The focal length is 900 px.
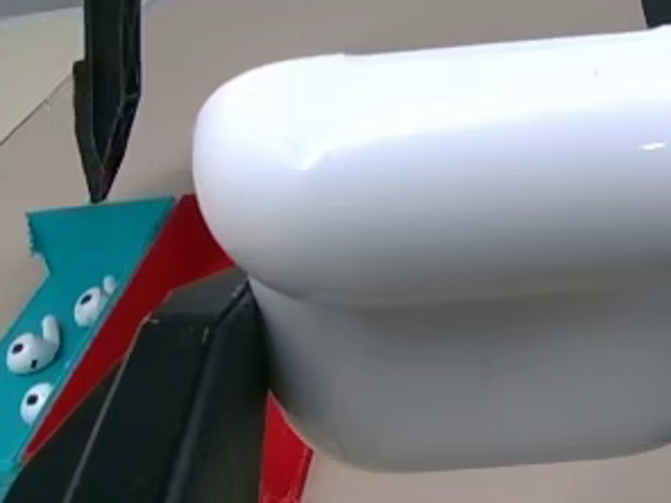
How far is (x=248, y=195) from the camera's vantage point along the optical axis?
0.236 feet

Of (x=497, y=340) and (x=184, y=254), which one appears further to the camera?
(x=184, y=254)

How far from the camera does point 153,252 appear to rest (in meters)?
0.335

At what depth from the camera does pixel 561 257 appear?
2.83 inches

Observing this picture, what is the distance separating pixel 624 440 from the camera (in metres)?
0.090

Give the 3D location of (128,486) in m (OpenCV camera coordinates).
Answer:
(-0.015, 0.017, 0.066)

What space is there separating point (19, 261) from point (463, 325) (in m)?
0.362

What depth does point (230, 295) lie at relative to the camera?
0.089m

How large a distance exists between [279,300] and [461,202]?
0.077ft

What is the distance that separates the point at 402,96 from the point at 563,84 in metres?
0.013

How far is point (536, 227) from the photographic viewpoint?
0.070 m

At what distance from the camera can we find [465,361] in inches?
3.36

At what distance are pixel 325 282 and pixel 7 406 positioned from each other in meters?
0.280

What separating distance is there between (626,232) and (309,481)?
7.91 inches

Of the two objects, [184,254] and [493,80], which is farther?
[184,254]

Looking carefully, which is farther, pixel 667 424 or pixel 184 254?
pixel 184 254

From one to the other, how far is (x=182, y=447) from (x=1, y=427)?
0.883ft

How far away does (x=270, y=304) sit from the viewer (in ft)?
0.286

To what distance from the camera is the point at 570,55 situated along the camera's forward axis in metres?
0.072

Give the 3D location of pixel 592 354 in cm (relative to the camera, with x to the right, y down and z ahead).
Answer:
(2.5, 1.0, 8.4)

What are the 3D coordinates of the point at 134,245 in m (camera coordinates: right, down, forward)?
(-0.082, -0.002, 0.380)
